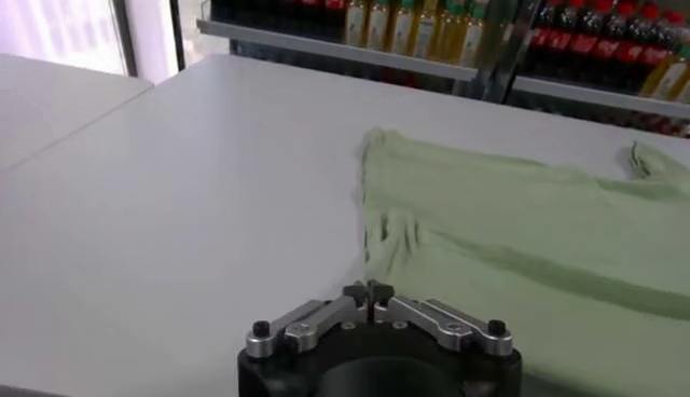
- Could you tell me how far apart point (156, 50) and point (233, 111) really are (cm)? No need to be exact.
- roughly 168 cm
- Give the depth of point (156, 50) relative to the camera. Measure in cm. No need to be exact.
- 179 cm.
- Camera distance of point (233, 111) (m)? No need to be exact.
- Its depth is about 0.47 m.
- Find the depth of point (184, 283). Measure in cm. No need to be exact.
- It's roughly 25 cm from the lens.
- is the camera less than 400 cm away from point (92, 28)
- yes
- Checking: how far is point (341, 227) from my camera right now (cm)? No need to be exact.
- Depth: 32 cm.
